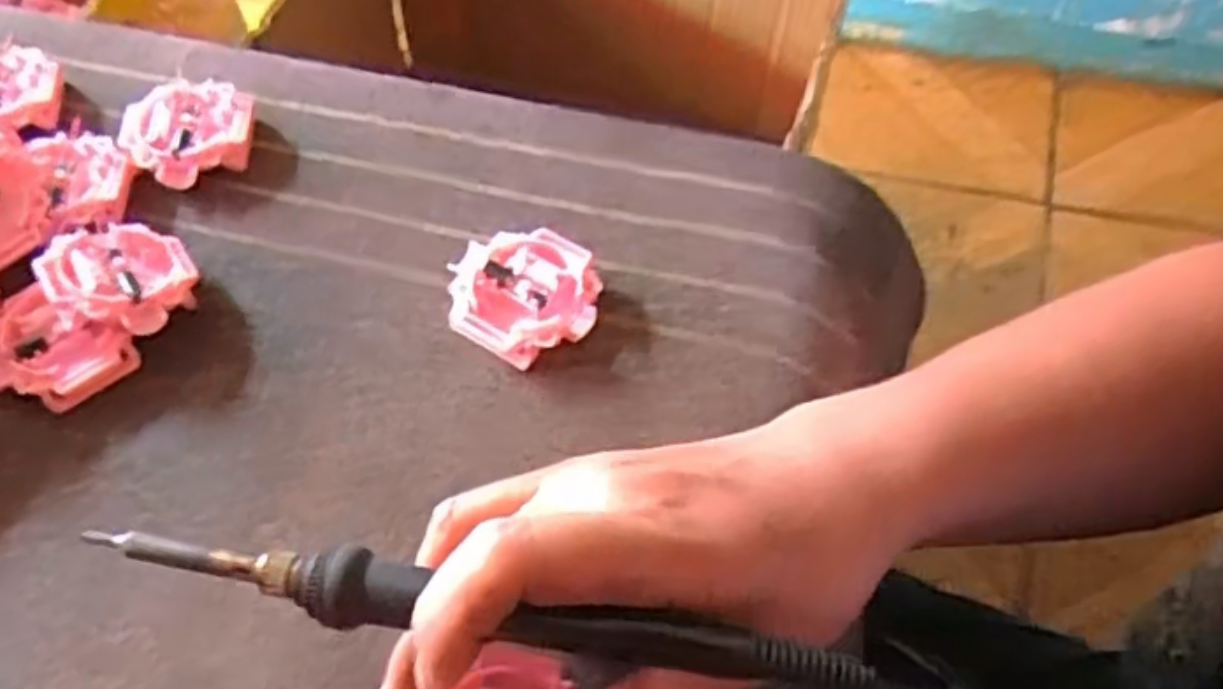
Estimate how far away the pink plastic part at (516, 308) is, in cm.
37.1
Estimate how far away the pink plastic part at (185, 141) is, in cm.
42.4
